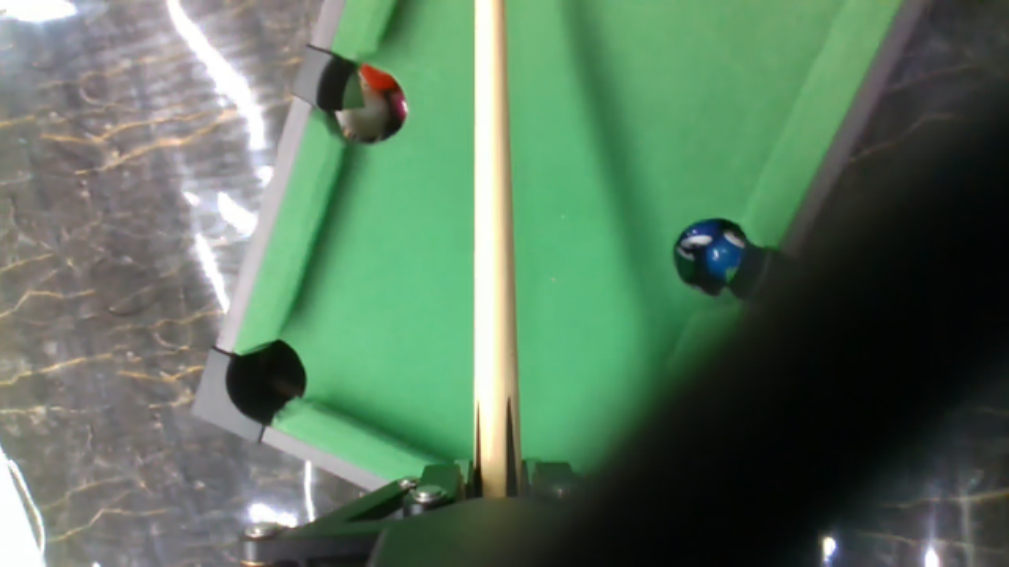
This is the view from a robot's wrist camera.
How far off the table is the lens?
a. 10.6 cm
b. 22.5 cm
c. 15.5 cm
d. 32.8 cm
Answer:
d
